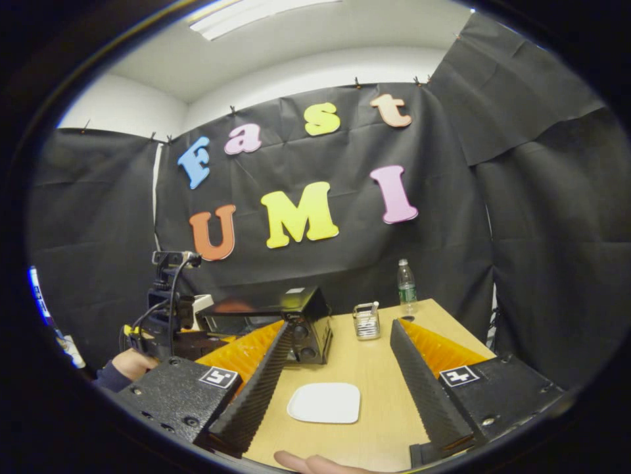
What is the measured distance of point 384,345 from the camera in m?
0.481

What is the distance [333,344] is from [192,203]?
119.4cm

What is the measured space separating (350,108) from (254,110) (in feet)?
2.109

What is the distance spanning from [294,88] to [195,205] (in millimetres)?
1123

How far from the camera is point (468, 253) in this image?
755 mm

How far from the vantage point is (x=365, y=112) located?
0.999m

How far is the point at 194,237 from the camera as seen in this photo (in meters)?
1.130

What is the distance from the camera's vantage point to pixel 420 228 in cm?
85.6

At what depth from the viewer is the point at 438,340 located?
9.6cm

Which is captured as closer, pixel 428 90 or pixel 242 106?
pixel 428 90

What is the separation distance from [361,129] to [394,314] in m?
1.029

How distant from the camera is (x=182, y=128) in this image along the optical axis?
1.371 m

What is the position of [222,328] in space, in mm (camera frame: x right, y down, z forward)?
(-284, 301, 529)

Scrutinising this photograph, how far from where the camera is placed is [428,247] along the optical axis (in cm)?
83.9

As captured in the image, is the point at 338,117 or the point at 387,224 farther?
the point at 338,117

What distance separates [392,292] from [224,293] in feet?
2.840

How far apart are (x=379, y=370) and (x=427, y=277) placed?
0.590 meters

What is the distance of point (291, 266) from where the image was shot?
0.996 meters

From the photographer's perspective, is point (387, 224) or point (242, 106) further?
point (242, 106)

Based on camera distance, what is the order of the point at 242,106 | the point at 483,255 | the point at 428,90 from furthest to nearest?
1. the point at 242,106
2. the point at 428,90
3. the point at 483,255

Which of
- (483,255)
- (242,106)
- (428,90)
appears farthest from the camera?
(242,106)

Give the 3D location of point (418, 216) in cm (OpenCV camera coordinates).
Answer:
(45.4, -10.8, 86.0)

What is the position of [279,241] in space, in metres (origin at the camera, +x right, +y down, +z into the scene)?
(-0.177, 0.023, 1.036)
